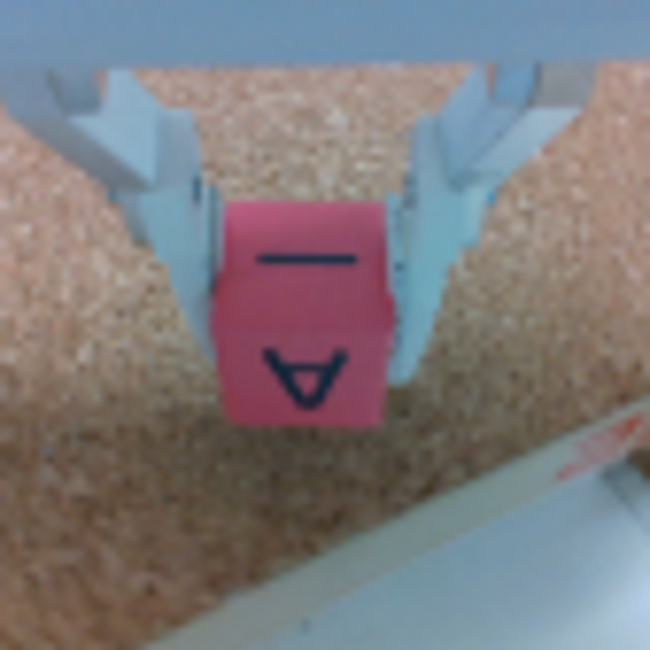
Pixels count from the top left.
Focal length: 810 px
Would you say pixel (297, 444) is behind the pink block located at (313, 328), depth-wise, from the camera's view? yes
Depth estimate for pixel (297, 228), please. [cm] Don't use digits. eighteen centimetres
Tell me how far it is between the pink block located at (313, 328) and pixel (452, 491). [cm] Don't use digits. six centimetres
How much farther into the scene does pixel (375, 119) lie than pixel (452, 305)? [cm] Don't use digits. four centimetres
